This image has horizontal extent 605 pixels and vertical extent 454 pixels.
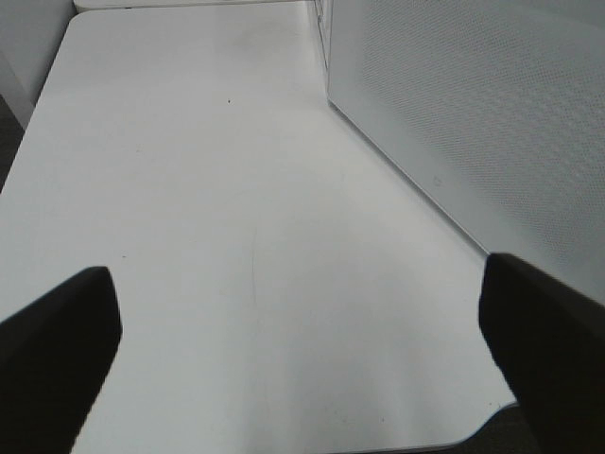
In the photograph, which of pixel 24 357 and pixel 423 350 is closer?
pixel 24 357

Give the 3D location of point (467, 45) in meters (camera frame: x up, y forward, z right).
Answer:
(0.112, 0.330, 0.117)

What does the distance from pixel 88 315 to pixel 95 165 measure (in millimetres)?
430

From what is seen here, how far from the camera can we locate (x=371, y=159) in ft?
1.61

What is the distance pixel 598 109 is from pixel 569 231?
8.9 cm

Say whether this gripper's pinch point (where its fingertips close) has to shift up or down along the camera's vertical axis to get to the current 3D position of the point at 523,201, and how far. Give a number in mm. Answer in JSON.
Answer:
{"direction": "up", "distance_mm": 35}

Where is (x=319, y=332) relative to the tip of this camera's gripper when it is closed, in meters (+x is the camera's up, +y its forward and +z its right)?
(-0.069, 0.252, 0.015)

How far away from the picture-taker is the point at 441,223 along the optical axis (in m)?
0.44

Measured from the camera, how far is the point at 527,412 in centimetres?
10.4

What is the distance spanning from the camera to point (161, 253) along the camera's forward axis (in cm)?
42.3

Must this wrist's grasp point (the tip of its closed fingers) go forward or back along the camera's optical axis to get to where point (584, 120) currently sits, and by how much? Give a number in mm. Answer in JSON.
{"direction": "forward", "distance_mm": 156}

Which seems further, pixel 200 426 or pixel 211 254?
pixel 211 254

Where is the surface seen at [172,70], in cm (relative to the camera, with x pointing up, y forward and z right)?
(17.3, 59.8, -16.3)

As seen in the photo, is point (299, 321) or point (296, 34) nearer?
point (299, 321)

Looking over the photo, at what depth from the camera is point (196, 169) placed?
488 mm

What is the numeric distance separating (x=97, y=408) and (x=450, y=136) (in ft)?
1.12

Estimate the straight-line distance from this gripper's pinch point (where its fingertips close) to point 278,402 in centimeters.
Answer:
24.6

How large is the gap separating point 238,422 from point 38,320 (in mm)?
275

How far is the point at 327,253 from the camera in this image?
0.42m

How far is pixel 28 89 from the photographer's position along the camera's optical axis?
59.7 cm

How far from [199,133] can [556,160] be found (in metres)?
0.36

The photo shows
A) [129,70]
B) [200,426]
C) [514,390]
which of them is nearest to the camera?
[514,390]

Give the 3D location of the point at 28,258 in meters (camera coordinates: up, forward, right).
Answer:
(-0.047, 0.423, -0.244)

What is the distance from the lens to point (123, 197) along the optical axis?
0.47 m

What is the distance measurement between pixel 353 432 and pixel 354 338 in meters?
0.07

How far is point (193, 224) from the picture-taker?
44.3cm

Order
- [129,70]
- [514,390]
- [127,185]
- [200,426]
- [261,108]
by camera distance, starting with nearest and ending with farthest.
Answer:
[514,390] < [200,426] < [127,185] < [261,108] < [129,70]
